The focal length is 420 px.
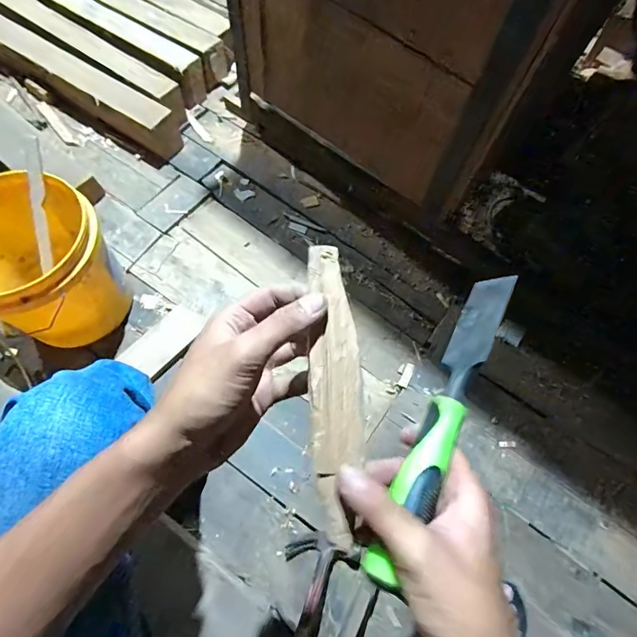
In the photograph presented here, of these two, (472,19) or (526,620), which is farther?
(472,19)

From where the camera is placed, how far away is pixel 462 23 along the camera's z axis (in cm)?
83.9

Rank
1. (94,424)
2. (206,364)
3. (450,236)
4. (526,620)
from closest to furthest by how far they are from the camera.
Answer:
(206,364), (94,424), (526,620), (450,236)

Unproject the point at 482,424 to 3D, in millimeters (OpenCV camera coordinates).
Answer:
(335, 217, 860)

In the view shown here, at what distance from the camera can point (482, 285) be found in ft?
1.246

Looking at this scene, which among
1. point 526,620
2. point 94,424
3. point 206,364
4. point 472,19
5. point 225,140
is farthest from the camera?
point 225,140

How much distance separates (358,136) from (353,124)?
3.1 centimetres

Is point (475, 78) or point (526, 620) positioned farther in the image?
point (475, 78)

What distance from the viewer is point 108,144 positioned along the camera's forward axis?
3.621 feet

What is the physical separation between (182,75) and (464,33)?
68.8 cm

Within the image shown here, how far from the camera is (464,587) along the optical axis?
231 millimetres

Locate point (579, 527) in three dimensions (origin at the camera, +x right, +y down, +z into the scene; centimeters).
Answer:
(48.6, 38.9, 78.5)

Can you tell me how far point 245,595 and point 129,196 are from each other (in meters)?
0.903

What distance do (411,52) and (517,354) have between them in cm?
68.9

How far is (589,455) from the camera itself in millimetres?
823

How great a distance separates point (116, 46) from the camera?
1.132 meters

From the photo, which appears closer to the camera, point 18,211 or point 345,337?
point 345,337

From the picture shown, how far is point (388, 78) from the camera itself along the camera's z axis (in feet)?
3.065

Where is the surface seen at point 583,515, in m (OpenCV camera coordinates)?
(0.498, 0.371, 0.793)

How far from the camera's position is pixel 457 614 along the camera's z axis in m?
0.224

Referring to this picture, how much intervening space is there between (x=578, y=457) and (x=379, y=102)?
86.6cm

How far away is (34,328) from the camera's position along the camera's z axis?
0.726 m

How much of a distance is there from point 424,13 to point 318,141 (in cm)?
34.9
